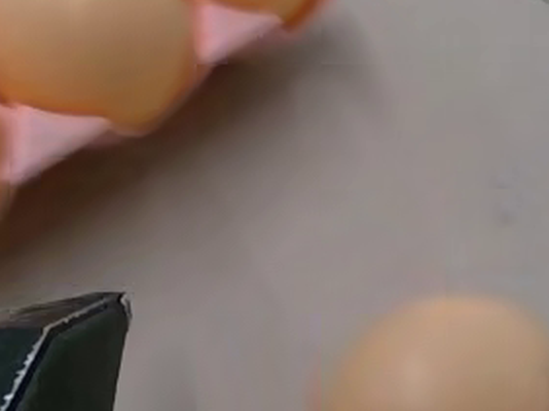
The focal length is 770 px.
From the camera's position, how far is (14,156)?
139 mm

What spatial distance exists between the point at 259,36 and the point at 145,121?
34 mm

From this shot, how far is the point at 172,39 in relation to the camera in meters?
0.153

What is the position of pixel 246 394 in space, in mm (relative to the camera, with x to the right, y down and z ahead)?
(-5, 35, 139)

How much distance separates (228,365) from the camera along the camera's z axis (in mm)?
143

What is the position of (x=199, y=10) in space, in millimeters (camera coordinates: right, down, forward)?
(-15, -40, 165)

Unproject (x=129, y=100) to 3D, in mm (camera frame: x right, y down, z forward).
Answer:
(-27, -20, 149)

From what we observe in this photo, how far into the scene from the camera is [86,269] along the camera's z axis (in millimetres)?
154

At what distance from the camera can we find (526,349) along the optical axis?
121mm

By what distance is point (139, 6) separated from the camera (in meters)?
0.148

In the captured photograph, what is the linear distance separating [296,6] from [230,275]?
0.209ft

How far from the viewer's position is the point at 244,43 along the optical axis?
0.170m

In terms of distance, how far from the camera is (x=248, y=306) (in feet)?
0.497

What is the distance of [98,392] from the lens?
0.086 m
